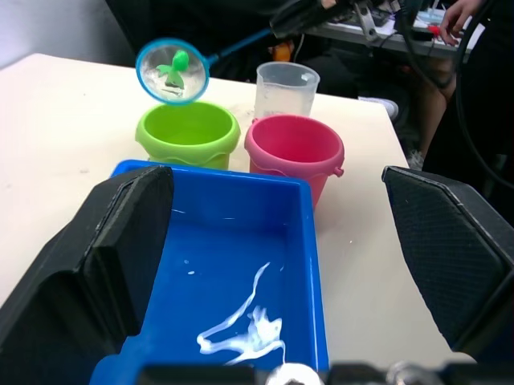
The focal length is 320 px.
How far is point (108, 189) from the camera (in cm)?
7.2
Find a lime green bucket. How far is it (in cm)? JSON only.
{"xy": [195, 134], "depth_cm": 40.0}
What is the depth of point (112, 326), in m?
0.065
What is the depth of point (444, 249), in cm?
7.0
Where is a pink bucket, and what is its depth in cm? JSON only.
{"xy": [293, 146], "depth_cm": 39.7}
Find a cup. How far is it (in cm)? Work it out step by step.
Pixel: (295, 92)
Edges: (256, 89), (316, 89)
Size in the image = 316 − 256 = 60 px
Actual size ≈ 7.7 cm
Depth = focal length × actual size / size in the image = 320 × 7.7 / 60 = 41.1 cm
